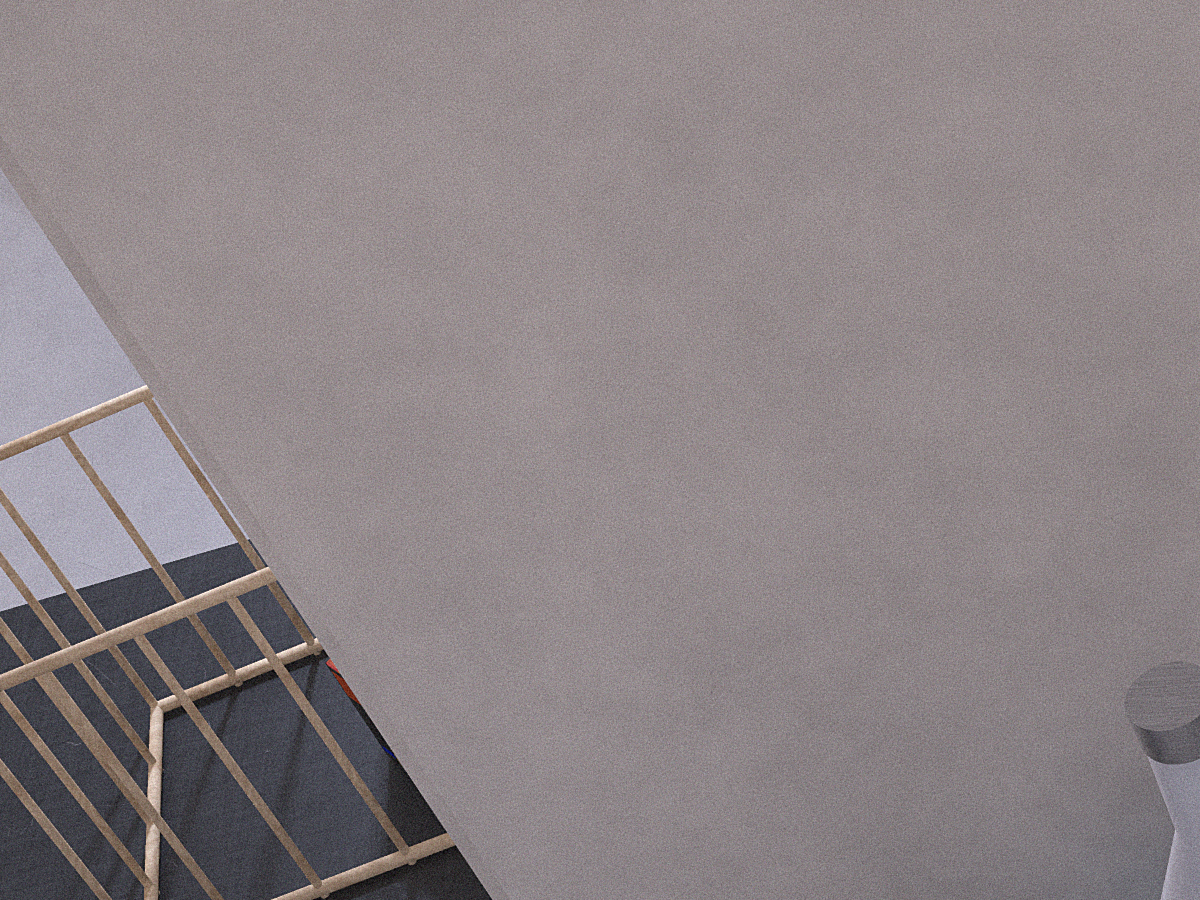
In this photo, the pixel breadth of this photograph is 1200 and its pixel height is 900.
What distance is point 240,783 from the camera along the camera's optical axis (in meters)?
1.486

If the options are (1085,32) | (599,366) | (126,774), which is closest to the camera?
(1085,32)

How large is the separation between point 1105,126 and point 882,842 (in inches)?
12.95

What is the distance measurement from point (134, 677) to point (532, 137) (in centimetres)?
81.7

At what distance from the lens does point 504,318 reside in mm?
984

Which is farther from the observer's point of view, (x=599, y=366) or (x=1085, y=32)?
(x=599, y=366)

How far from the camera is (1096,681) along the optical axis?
108.8cm

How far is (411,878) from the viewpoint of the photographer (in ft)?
5.002

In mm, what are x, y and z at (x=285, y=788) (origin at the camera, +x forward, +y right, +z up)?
(1616, -169, -181)

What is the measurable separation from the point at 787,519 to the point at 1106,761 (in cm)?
17.0

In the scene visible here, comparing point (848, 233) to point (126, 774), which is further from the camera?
point (126, 774)

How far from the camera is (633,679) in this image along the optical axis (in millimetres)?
1089

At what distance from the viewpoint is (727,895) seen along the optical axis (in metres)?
1.163

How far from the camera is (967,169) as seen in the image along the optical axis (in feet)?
3.100

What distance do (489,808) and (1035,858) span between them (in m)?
0.209

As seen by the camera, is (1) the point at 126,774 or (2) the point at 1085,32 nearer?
(2) the point at 1085,32

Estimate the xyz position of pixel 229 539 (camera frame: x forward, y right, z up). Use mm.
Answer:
(2930, -360, -87)

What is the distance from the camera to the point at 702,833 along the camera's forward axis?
44.91 inches

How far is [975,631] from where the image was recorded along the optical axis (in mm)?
1072

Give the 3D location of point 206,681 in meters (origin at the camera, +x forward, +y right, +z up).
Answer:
(1.713, -0.223, -0.131)

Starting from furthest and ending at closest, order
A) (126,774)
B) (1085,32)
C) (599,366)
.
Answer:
(126,774) → (599,366) → (1085,32)

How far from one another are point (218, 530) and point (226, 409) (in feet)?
6.422

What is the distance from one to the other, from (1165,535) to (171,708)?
79.9 centimetres
